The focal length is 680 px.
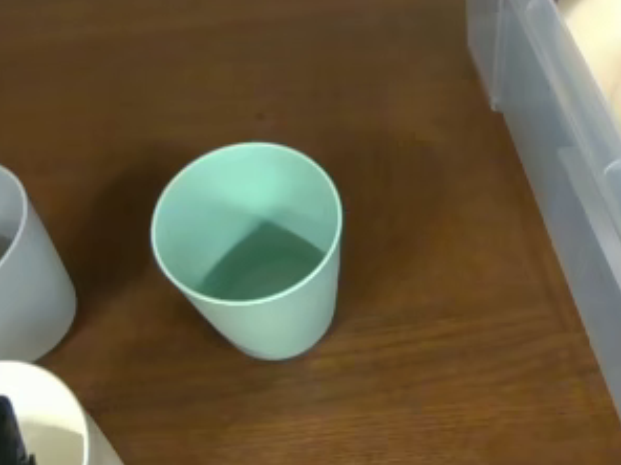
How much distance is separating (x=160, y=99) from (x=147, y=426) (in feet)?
0.68

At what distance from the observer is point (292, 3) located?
471mm

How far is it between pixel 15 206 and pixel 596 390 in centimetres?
27.4

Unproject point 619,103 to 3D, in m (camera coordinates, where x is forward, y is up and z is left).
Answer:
(0.384, 0.076, -0.182)

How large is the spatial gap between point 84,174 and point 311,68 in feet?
0.50

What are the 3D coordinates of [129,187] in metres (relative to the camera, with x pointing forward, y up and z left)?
(0.400, 0.027, 0.104)

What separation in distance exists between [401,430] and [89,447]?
0.443 ft

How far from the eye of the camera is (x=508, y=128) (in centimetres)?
38.8

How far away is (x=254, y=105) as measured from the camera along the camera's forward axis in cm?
42.2

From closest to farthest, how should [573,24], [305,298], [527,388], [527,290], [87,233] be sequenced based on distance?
[305,298] < [527,388] < [527,290] < [573,24] < [87,233]

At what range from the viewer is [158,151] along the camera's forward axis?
411mm

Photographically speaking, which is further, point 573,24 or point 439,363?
point 573,24

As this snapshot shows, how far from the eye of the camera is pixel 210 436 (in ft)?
1.04

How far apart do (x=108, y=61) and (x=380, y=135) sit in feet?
0.65

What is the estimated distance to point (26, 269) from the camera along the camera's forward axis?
29.4 centimetres

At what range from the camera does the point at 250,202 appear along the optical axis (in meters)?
0.32

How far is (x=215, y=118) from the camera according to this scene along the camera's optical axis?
16.56 inches

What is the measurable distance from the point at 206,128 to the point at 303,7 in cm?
12.1

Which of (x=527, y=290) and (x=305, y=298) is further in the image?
(x=527, y=290)

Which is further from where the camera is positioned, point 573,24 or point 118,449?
point 573,24

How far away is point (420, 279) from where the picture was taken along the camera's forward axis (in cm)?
34.4

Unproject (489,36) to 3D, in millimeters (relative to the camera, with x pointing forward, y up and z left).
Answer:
(359, 107, -98)

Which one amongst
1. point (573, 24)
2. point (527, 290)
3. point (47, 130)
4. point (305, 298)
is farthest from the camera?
point (47, 130)
